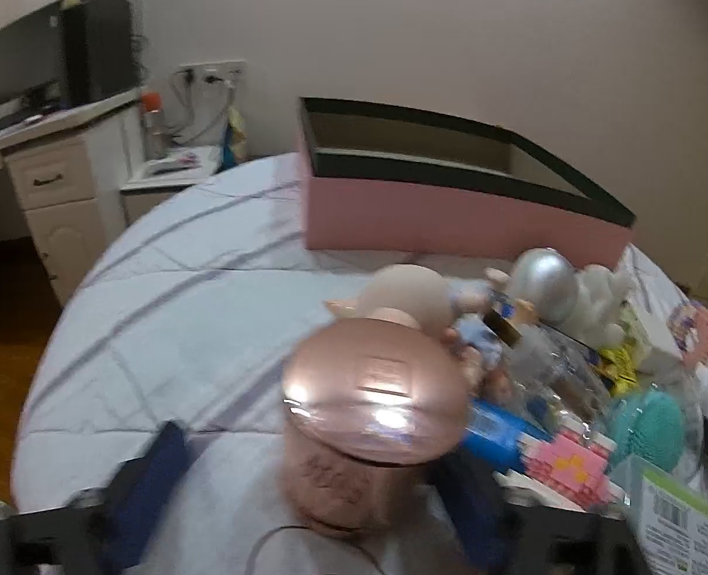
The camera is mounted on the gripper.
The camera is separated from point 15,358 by 0.842 m.
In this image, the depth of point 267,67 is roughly 1.125 m.
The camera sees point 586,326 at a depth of 0.156 m.
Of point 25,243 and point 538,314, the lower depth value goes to point 538,314.
